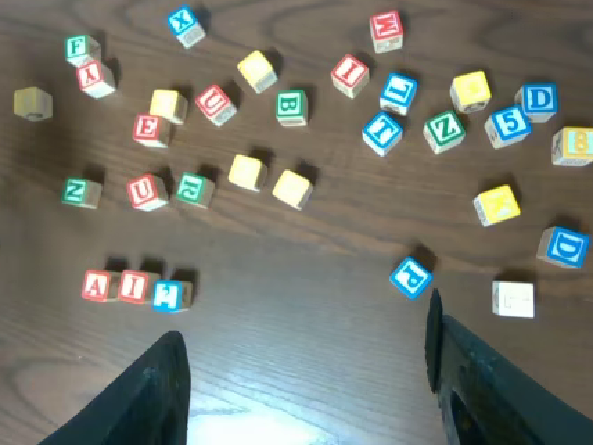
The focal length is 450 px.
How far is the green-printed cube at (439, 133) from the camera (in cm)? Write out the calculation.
Actual span ~ 3.6 cm
Edges: (426, 140), (460, 123)
Span in the image = sqrt((460 - 426)**2 + (140 - 123)**2) = 38 px
Depth = focal length * actual span / span in the image = 450 * 3.6 / 38 = 42.6 cm
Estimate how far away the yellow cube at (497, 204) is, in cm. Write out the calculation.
Actual span ~ 3.6 cm
Edges: (476, 212), (514, 199)
Span in the image = sqrt((514 - 476)**2 + (212 - 199)**2) = 40 px
Depth = focal length * actual span / span in the image = 450 * 3.6 / 40 = 40.5 cm
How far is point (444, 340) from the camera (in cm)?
8.6
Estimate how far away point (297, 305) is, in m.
0.475
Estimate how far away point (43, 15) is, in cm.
60.2
